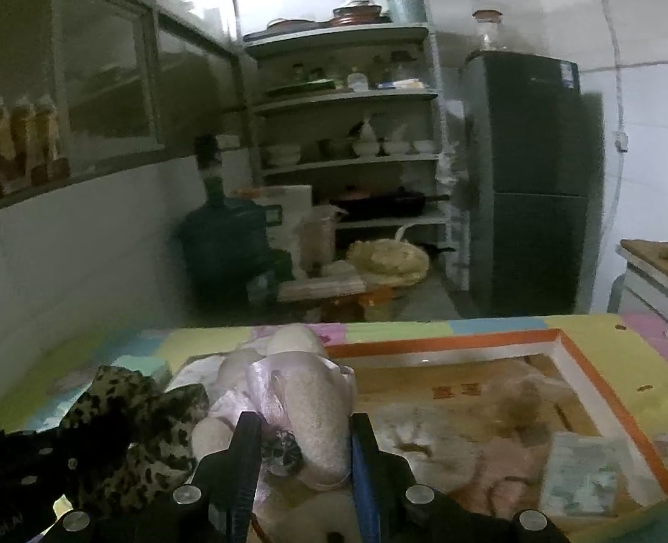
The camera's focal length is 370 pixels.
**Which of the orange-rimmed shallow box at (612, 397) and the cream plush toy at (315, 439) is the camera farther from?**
The orange-rimmed shallow box is deeper.

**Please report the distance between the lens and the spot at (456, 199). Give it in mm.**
Close to 2084 mm.

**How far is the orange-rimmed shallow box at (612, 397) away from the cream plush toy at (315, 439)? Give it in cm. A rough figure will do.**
They're about 28 cm apart.

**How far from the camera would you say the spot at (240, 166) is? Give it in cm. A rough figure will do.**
The camera is 172 cm from the spot at (240, 166).

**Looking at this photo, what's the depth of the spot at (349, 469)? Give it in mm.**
Looks like 97 mm.

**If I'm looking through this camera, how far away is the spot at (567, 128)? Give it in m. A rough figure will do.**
1.53 m.

